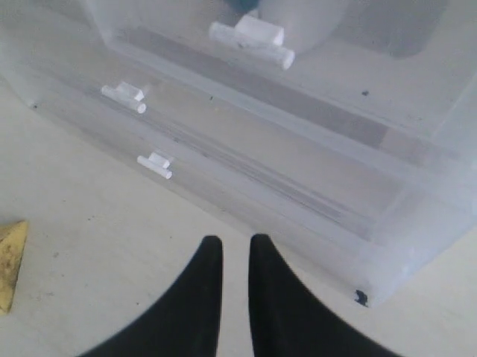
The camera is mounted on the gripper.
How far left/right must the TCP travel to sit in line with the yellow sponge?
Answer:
left 16.4 centimetres
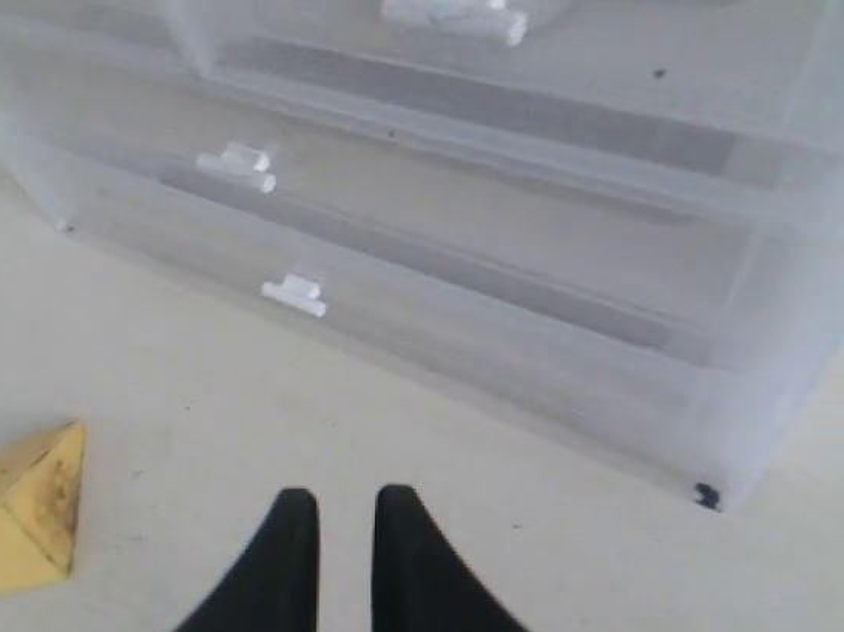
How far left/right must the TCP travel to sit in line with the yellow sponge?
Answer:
left 12.1 centimetres
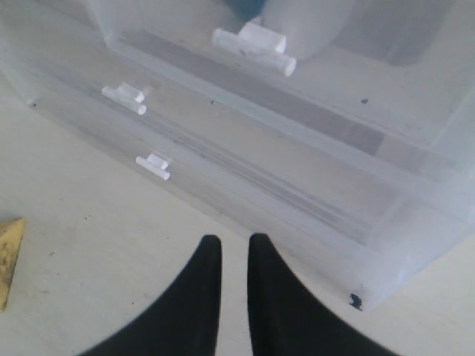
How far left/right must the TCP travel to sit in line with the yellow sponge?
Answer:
left 16.6 centimetres
